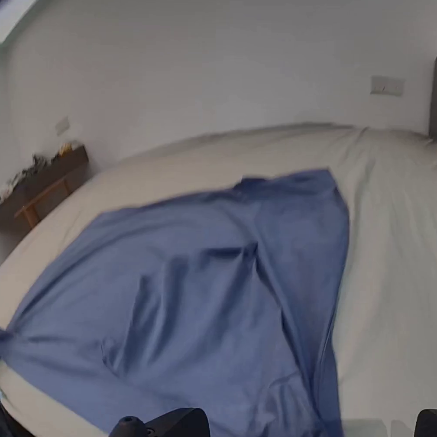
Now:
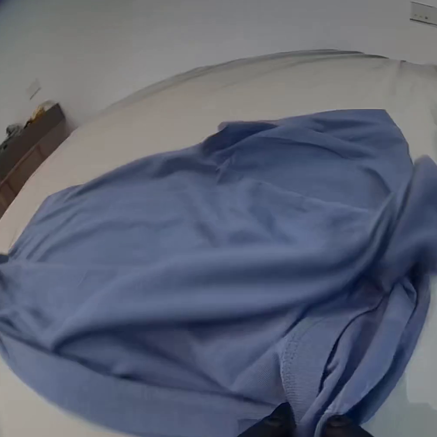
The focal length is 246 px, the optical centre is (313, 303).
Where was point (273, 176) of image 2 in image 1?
[270, 202]
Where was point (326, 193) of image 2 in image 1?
[294, 207]
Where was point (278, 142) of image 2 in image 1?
[272, 187]
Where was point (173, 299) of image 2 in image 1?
[225, 240]
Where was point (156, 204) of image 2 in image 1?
[208, 212]
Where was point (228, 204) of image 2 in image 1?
[248, 212]
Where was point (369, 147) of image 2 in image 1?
[318, 188]
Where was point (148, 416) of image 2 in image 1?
[207, 280]
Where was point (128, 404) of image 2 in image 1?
[195, 278]
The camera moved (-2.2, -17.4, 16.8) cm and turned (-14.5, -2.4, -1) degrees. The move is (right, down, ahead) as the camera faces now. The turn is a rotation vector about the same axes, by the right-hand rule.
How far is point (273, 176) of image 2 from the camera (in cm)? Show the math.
In image 1: (270, 202)
Lens distortion: too large to triangulate
Estimated depth ≈ 19.6 cm
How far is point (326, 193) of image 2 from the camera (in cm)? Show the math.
In image 1: (294, 207)
Lens distortion: too large to triangulate
Estimated depth ≈ 18.2 cm
